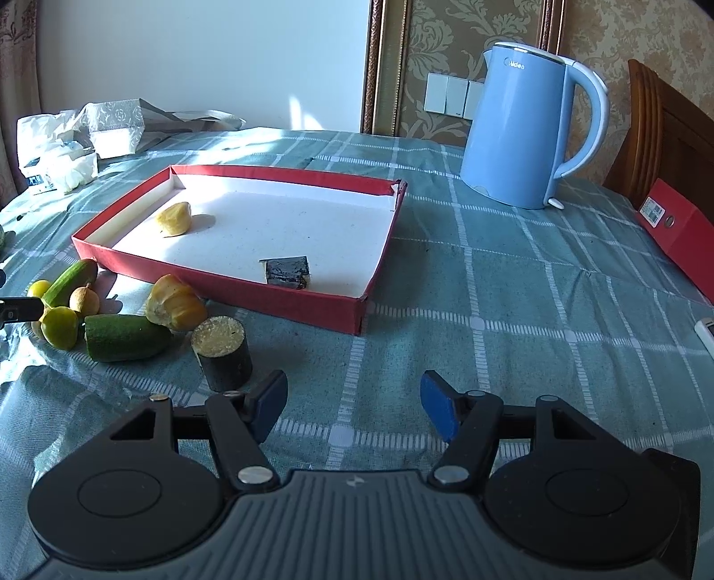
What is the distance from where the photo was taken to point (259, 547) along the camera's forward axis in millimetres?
38

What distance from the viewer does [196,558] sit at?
1.31 inches

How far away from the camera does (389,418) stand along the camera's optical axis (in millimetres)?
188

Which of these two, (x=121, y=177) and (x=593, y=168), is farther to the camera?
(x=593, y=168)

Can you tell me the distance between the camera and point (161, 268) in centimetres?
23.5

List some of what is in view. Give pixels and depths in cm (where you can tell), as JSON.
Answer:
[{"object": "red tray", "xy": [250, 293], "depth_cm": 22.6}, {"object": "dark cylinder", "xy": [223, 354], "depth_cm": 17.6}, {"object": "blue kettle", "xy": [526, 129], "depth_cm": 36.2}, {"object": "red box", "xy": [683, 232]}, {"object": "dark chunk", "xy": [286, 270], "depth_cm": 22.7}]

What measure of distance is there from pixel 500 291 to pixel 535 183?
0.230 meters

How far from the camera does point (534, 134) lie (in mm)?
361

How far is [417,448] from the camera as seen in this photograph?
6.78 inches

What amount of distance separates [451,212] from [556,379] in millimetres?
243

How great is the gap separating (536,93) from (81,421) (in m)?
0.569

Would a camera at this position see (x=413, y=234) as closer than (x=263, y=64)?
Yes

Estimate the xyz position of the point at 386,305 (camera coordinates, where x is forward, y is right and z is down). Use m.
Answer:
(0.259, 0.025, 0.006)

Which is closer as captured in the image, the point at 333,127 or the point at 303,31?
the point at 303,31

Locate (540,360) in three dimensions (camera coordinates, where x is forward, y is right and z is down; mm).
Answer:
(224, 143, 48)

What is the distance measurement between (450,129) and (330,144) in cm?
29.2

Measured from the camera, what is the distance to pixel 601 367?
21.7cm

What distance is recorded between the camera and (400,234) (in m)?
0.335
